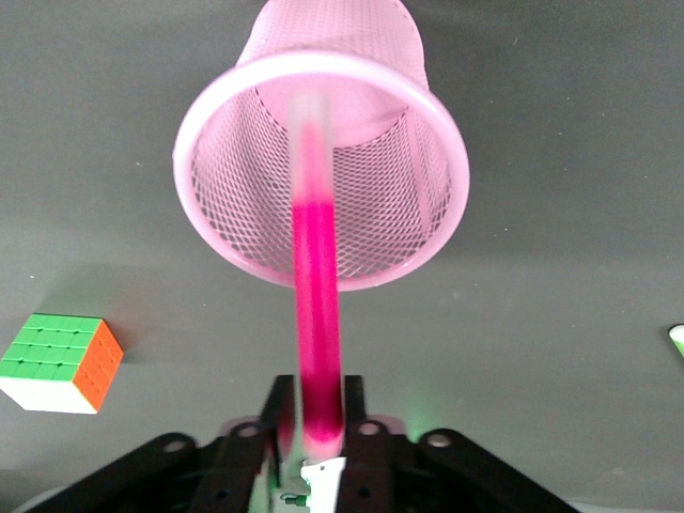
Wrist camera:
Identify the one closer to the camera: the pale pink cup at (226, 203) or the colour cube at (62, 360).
The pale pink cup is the nearer one.
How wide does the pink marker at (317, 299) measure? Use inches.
Looks like 0.5 in.
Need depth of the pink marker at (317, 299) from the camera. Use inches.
About 5.1 in from the camera.
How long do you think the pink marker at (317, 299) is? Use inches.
My estimate is 4.7 in.
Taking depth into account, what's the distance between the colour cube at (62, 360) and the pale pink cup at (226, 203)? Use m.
Just about 0.268 m.
